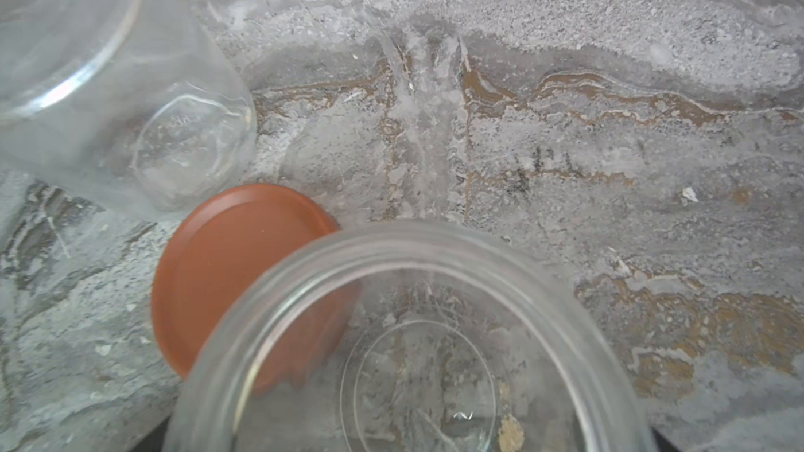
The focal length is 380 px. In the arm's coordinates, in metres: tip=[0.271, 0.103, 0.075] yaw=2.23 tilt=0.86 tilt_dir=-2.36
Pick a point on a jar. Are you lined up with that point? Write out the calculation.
Jar: pixel (463, 428)
Where the gripper would land, going straight down: (429, 396)
Gap right in the picture: about 0.013 m
Gap up in the picture: about -0.010 m
Picture right, in the arm's axes = (cos(yaw), sin(yaw)) = (cos(2.23), sin(2.23)) = (-0.612, 0.790)
Picture up, in the arm's axes = (-sin(yaw), cos(yaw)) = (-0.790, -0.612)
Move = gap right * picture right + gap up * picture up = 0.013 * (-0.612, 0.790) + (-0.010) * (-0.790, -0.612) = (0.000, 0.016) m
Goal = tip + move = (0.271, 0.103) + (0.000, 0.016) = (0.271, 0.119) m
Distance to move = sqrt(0.000^2 + 0.016^2) = 0.016 m
Lined up (within 0.02 m)? 0.016 < 0.02, so yes
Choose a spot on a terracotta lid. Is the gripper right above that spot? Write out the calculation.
Terracotta lid: pixel (260, 221)
Where the gripper would land, going straight down: (429, 396)
Gap right in the picture: about -0.073 m
Gap up in the picture: about 0.066 m
Picture right, in the arm's axes = (cos(yaw), sin(yaw)) = (cos(2.23), sin(2.23)) = (-0.612, 0.790)
Picture up, in the arm's axes = (-sin(yaw), cos(yaw)) = (-0.790, -0.612)
Move = gap right * picture right + gap up * picture up = -0.073 * (-0.612, 0.790) + 0.066 * (-0.790, -0.612) = (-0.007, -0.098) m
Goal = tip + move = (0.271, 0.103) + (-0.007, -0.098) = (0.264, 0.005) m
Distance to move = sqrt((-0.007)^2 + (-0.098)^2) = 0.098 m
Lined up (within 0.02 m)? 0.098 >= 0.02, so no
